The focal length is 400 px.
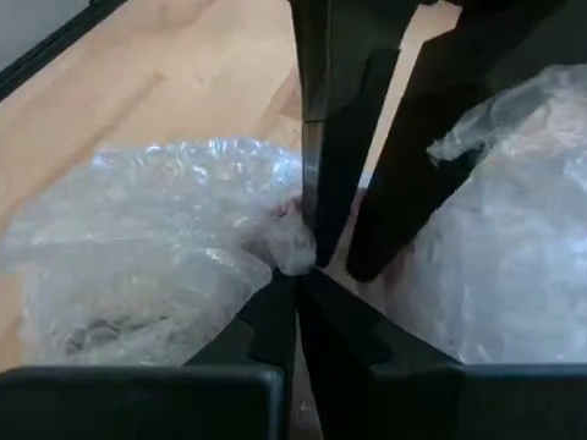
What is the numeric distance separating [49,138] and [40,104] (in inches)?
1.26

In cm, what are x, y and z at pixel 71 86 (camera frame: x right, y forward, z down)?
(-15.4, 26.5, -9.3)

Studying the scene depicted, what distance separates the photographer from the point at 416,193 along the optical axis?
0.093 m

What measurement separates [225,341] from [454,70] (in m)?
0.078

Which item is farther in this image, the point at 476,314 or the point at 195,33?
the point at 195,33

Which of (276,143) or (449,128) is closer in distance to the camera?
(449,128)

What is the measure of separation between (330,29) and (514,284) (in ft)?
0.225

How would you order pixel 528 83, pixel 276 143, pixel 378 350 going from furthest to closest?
pixel 276 143 > pixel 528 83 > pixel 378 350

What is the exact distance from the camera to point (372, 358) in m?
0.061

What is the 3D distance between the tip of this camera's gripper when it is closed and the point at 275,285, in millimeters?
22

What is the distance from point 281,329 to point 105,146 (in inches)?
8.65

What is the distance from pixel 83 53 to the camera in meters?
0.285

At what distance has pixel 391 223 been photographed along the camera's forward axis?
0.314ft

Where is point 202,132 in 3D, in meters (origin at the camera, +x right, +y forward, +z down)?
(-0.061, 0.263, -0.059)

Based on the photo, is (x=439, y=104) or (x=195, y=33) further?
(x=195, y=33)

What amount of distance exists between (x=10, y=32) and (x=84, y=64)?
6.5 cm

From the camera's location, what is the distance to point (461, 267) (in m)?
0.094

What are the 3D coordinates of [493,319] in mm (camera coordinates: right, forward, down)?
(45, 91, 22)

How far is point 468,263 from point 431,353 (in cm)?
3.8

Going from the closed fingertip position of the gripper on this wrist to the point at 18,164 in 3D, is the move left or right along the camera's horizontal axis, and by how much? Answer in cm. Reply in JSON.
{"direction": "left", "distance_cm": 16.8}

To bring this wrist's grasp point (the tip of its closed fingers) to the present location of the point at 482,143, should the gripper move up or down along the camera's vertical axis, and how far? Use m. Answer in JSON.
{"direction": "up", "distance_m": 0.036}

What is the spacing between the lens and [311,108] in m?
0.092

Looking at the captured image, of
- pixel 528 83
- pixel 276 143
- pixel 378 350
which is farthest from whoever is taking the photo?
pixel 276 143

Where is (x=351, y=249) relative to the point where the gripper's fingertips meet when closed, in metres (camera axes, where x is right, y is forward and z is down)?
(0.011, -0.006, -0.011)

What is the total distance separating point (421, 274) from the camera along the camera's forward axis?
0.097 meters

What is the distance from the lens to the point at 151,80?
28.1 centimetres

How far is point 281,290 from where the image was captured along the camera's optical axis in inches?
3.44
